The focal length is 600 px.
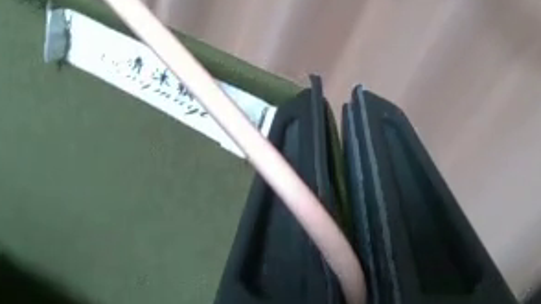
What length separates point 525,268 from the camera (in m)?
0.888

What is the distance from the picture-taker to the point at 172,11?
85.0 centimetres

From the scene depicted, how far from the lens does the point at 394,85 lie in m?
0.783

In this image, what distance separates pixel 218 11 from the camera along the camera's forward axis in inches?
32.27

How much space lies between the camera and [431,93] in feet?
2.532

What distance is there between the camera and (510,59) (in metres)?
0.699

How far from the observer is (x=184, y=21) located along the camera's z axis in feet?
2.795

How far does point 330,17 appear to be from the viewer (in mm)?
760

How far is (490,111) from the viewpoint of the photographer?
75.2cm
